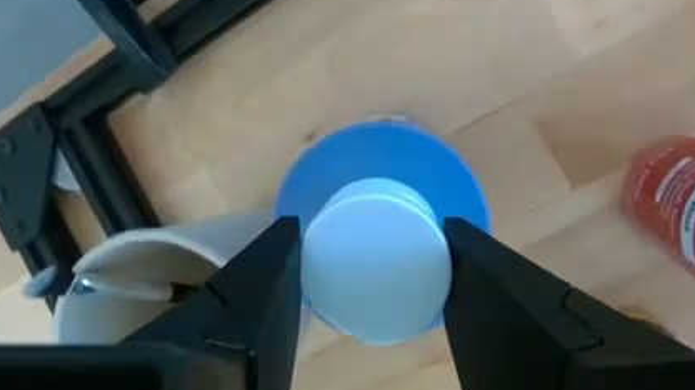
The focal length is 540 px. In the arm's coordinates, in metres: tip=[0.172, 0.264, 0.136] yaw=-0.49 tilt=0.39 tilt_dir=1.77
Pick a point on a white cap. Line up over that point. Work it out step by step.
White cap: at (375, 265)
Spot straight below the gripper: (366, 241)
Gap right in the picture ≈ 0.004 m
Gap up in the picture ≈ -0.001 m
Picture right, in the arm's axes = (cos(yaw), sin(yaw)) = (cos(-0.49), sin(-0.49)) = (0.882, -0.471)
Picture up, in the arm's axes = (-sin(yaw), cos(yaw)) = (0.471, 0.882)
Move = gap right × picture right + gap up × picture up = 0.004 × (0.882, -0.471) + (-0.001) × (0.471, 0.882) = (0.003, -0.003) m
Target = tip + move = (0.172, 0.264) + (0.003, -0.003) = (0.175, 0.261) m
Distance to move = √(0.003² + (-0.003)²) = 0.004 m
Lined up already (within 0.02 m)? 0.004 < 0.02, so yes
